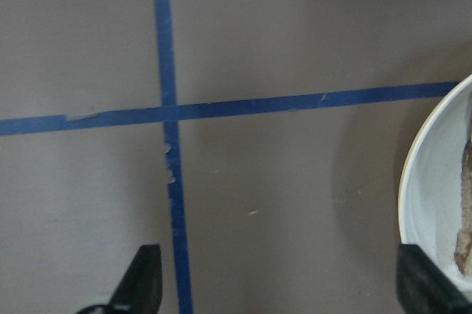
**Find the depth of the plate at (429, 213). (Unit: cm) Roughly is fine.**
approximately 27 centimeters

**is the plate at (429, 213) on the gripper's right side
Reply YES or NO.**
YES

